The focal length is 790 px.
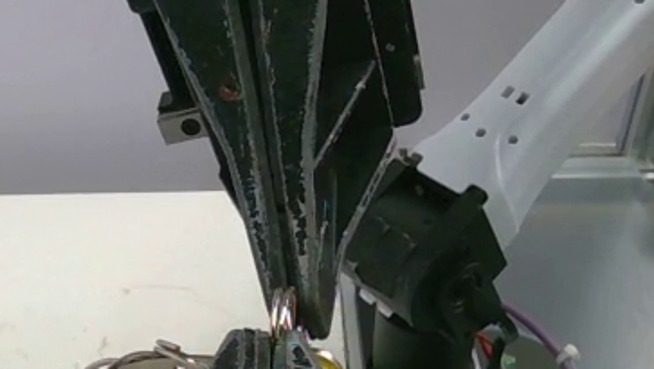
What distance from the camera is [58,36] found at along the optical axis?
27.01 inches

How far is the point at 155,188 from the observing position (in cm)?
76.3

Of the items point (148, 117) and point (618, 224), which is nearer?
point (618, 224)

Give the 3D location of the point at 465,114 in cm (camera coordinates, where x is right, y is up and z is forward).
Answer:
(7.8, 3.9, 45.7)

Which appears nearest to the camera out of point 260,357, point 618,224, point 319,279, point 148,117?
point 260,357

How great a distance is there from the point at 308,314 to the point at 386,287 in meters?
0.25

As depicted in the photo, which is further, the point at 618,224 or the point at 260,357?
the point at 618,224

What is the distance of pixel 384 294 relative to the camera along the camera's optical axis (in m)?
0.42

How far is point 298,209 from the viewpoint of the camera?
168mm

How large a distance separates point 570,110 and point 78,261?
382 mm

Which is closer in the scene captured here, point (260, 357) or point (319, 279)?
point (260, 357)

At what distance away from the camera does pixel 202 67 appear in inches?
6.89

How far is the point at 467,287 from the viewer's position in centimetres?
42.1

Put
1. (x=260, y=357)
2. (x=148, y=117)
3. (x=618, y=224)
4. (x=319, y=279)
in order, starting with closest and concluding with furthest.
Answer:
(x=260, y=357) → (x=319, y=279) → (x=618, y=224) → (x=148, y=117)

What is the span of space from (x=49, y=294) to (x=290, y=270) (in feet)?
1.49

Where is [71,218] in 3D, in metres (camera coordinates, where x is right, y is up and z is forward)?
(-0.219, -0.029, 0.657)

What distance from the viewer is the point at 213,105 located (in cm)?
17.4

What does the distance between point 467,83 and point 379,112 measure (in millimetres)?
532

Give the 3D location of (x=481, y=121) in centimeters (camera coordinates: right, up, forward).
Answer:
(8.6, 3.4, 44.8)

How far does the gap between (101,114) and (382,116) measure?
55.3 centimetres

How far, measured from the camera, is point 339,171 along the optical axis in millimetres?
208

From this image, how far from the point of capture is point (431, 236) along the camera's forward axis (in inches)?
16.12

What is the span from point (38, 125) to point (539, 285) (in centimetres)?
46.7
